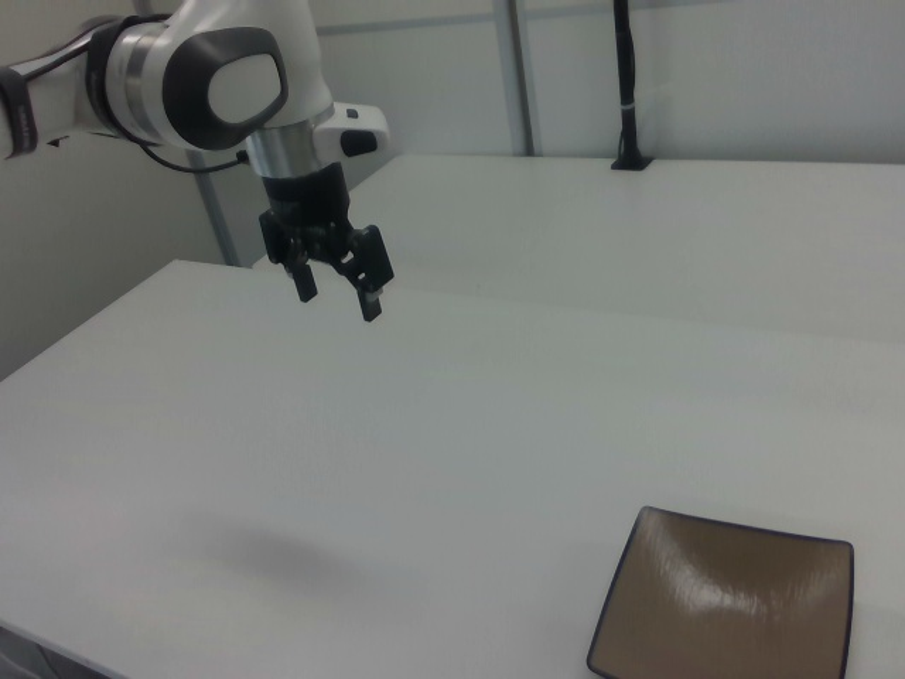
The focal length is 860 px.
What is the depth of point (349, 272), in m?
0.836
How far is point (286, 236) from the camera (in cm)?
89.8
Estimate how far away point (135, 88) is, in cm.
66.0
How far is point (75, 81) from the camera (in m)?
0.692
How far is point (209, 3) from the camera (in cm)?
66.7
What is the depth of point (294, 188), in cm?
78.3
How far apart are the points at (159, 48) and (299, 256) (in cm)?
26.8
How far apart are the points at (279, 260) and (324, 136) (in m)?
0.186
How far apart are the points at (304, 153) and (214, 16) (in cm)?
13.9
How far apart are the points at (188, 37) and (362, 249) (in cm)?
24.2
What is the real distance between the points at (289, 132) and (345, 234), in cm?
11.6
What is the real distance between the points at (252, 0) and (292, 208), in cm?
18.7
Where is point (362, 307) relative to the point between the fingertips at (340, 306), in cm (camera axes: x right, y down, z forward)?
2.8, 0.3, -4.3
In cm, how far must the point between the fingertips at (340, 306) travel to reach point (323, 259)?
6.7
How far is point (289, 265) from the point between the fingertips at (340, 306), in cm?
6.7
